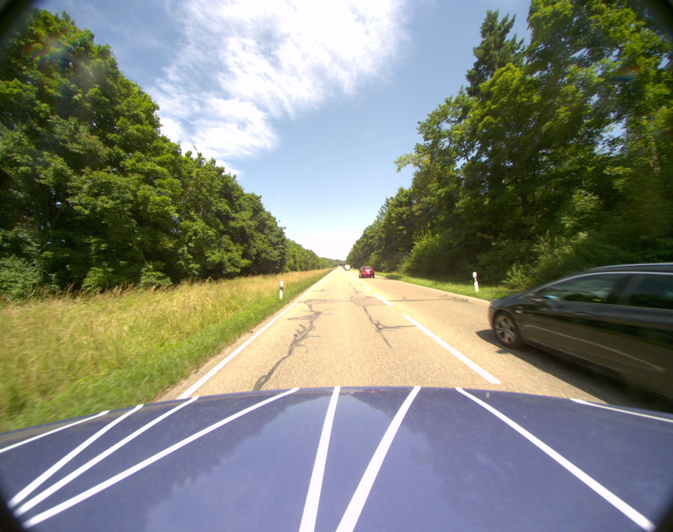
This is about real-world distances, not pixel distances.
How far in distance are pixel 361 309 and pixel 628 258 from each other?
1016 centimetres

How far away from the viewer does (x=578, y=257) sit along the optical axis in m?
10.1

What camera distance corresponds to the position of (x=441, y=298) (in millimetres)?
12193

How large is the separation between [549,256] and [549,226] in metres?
3.59

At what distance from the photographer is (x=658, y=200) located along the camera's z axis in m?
7.94

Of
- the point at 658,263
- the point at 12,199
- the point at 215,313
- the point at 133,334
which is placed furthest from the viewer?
the point at 12,199

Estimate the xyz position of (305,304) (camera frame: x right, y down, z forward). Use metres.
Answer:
(-1.42, 1.59, 10.53)

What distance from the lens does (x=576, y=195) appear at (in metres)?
13.2

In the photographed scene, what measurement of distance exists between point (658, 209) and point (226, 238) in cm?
3407

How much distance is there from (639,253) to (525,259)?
581cm

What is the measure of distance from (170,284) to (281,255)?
3072cm

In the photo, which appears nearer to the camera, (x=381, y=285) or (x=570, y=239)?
(x=570, y=239)

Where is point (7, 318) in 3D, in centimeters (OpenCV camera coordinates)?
(-1019, 152, 729)

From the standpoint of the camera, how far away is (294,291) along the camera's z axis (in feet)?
51.1

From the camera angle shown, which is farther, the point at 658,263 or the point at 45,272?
the point at 45,272

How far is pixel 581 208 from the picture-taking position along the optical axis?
36.7 ft

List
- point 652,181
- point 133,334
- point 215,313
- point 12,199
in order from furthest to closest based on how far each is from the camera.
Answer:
point 12,199, point 652,181, point 215,313, point 133,334

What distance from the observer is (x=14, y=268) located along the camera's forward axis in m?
14.8

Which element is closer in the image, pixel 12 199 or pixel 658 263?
pixel 658 263

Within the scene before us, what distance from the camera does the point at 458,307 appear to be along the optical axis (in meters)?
9.50

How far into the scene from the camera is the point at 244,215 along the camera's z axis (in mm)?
34411

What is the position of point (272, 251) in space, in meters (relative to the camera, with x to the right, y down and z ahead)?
(-11.38, -2.92, 41.34)

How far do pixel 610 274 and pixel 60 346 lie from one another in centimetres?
1530
